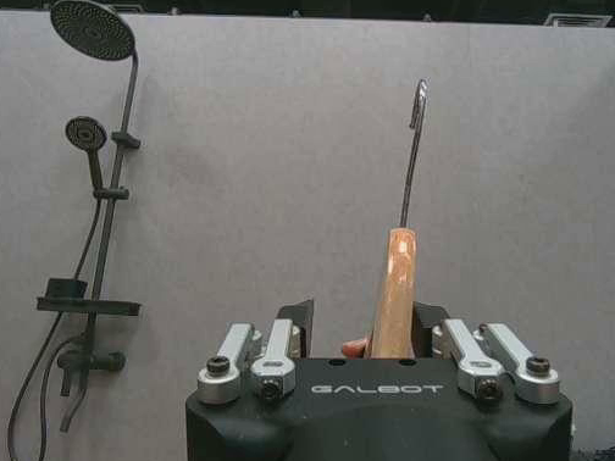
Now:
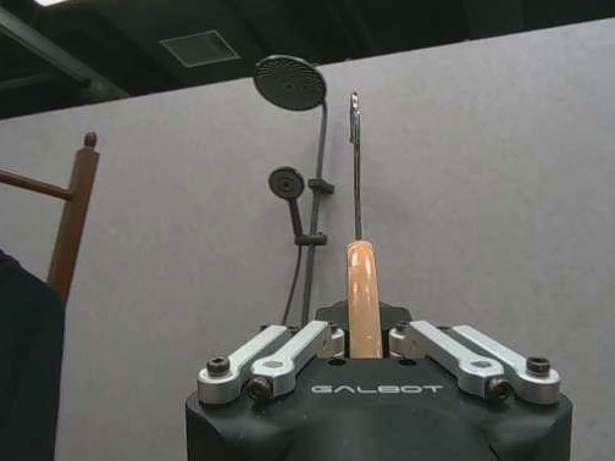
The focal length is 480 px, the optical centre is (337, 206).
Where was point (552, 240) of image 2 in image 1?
[335, 208]
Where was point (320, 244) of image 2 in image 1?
[121, 198]
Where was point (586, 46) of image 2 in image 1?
[380, 43]
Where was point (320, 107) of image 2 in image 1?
[129, 59]
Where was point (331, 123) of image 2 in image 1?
[141, 77]
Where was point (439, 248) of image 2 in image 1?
[239, 209]
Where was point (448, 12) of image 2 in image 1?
out of view
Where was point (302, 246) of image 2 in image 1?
[101, 200]
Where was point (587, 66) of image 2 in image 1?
[379, 60]
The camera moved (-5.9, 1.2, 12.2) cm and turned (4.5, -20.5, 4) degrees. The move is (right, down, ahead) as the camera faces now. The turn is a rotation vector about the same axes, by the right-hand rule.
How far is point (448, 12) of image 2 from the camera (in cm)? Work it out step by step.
In image 1: out of view, so can't triangulate
Depth ≈ 403.6 cm
